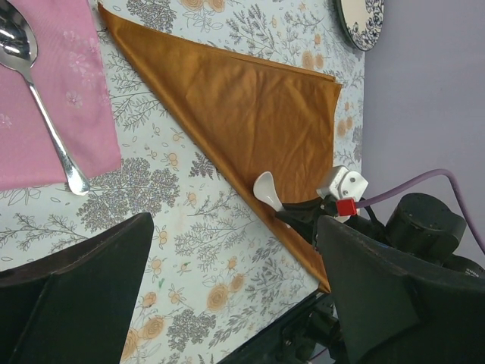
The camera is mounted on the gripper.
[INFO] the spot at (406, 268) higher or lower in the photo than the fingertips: Lower.
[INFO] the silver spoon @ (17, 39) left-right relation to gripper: Left.
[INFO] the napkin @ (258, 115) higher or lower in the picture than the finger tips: Higher.
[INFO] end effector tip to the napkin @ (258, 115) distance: 337 millimeters.
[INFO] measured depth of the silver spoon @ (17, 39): 231 millimeters.
